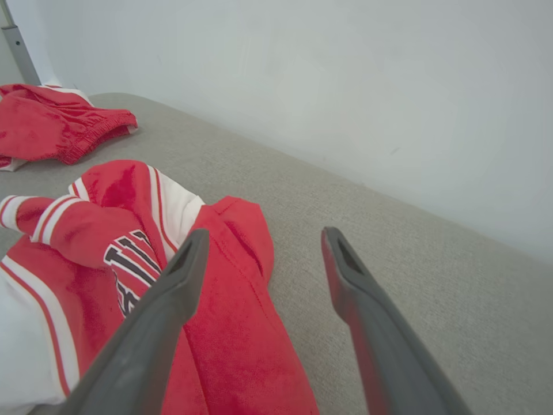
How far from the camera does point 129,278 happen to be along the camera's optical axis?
19.3 centimetres

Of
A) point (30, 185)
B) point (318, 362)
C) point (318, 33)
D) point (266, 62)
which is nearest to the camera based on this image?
point (318, 362)

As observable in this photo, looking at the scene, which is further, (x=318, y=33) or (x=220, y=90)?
(x=220, y=90)

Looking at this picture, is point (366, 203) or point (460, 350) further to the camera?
point (366, 203)

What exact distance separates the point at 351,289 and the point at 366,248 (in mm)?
233

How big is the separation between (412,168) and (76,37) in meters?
0.999

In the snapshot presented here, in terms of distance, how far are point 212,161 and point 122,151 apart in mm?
125

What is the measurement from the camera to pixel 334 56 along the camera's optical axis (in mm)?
488

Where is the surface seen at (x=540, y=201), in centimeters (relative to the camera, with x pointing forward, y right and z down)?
(42.1, 40.9, -1.0)

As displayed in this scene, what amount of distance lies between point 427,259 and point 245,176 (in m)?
0.242

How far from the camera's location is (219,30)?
0.580 metres

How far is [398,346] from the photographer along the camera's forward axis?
62mm

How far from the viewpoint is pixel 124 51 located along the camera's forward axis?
76.0cm

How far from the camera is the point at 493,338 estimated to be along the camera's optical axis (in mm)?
233

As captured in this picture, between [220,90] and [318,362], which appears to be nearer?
[318,362]

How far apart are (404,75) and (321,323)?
0.405 m

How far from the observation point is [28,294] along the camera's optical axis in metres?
0.225

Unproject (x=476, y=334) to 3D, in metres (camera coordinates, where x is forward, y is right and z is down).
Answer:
(0.234, 0.178, 0.112)

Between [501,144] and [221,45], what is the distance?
0.536 m

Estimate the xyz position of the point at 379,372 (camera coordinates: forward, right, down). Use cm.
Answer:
(5.9, 2.3, 3.7)

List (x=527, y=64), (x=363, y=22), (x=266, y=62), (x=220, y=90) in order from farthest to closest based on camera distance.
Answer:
(x=220, y=90) > (x=266, y=62) > (x=363, y=22) > (x=527, y=64)

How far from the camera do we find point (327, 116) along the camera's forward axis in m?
0.544

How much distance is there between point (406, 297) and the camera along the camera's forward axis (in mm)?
257
